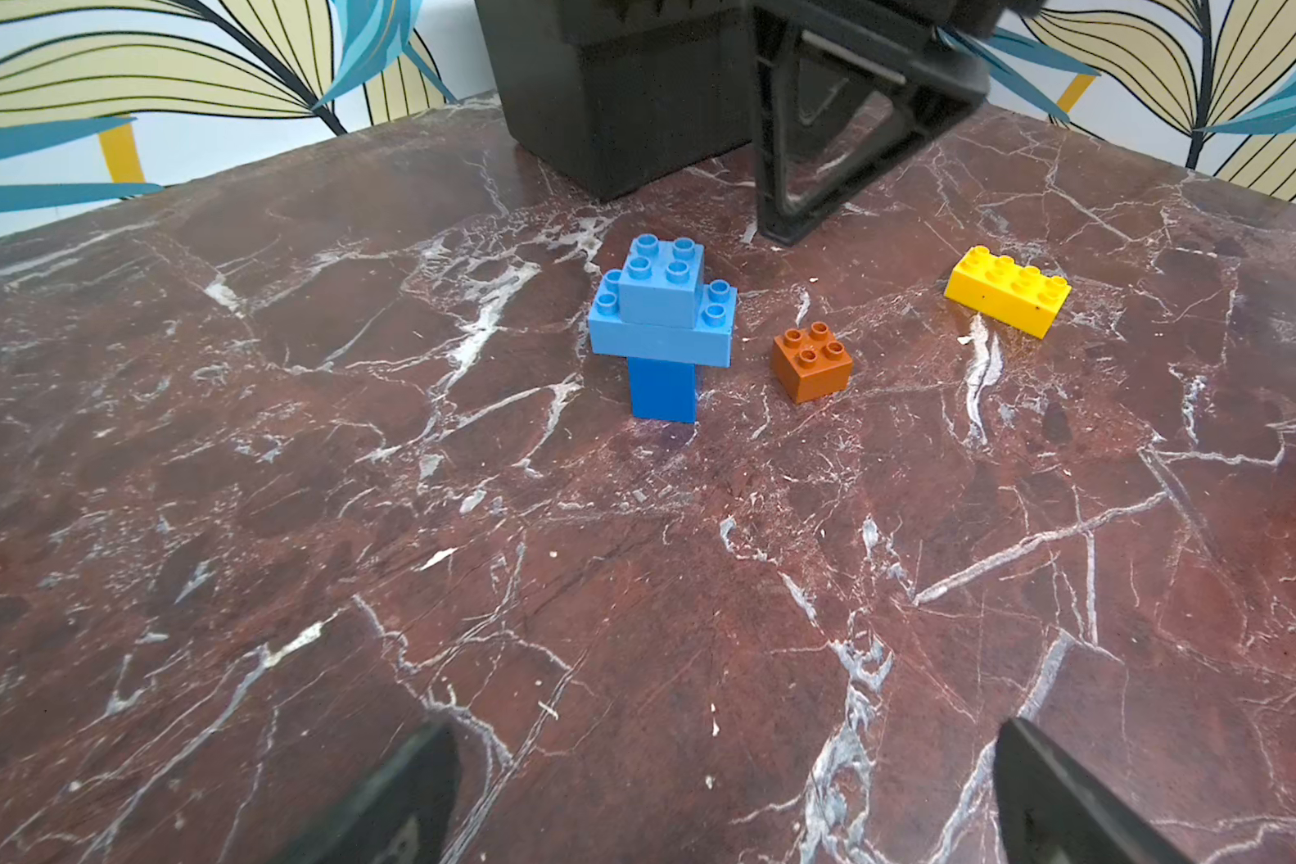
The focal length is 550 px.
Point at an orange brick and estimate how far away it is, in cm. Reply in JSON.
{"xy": [812, 360], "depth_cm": 28.2}
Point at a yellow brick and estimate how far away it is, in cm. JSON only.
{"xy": [1006, 289], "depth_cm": 33.3}
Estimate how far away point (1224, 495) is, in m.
0.266
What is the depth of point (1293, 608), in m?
0.230
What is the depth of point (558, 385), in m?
0.296
